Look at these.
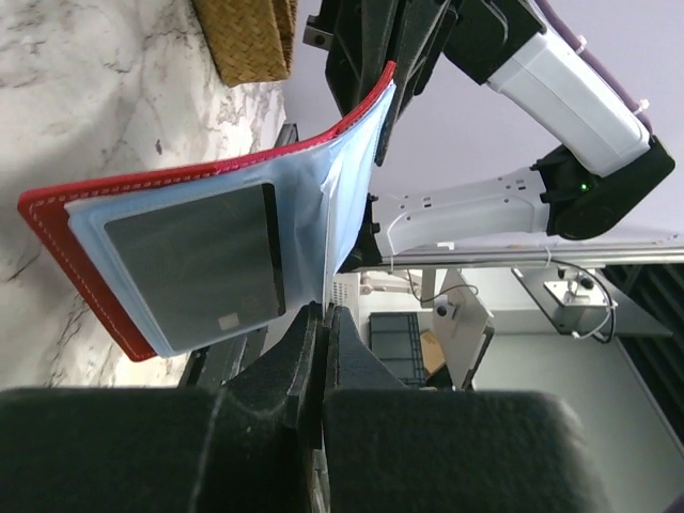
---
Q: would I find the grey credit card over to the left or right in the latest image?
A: Left.
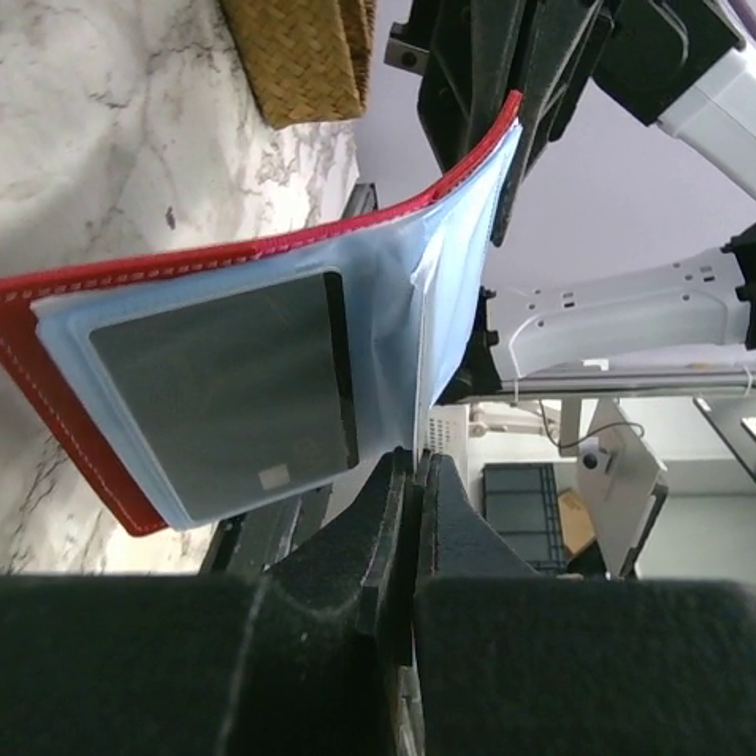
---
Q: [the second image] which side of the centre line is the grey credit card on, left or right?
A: Left.
